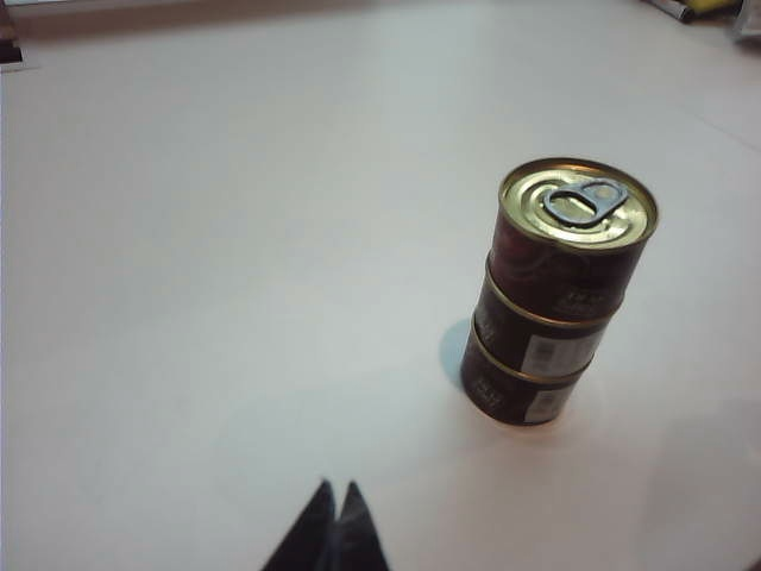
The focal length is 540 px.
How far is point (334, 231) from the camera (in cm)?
33.7
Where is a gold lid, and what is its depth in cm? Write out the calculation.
Position in the image: (585, 205)
Endpoints: (502, 186), (656, 221)
Size in pixels = sqrt((656 - 502)^2 + (221 - 186)^2) = 158 px
True size: about 5.3 cm
Distance = focal length * true size / size in pixels = 540 * 5.3 / 158 = 18.1 cm
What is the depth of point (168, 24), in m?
0.564
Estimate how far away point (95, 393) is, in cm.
24.3
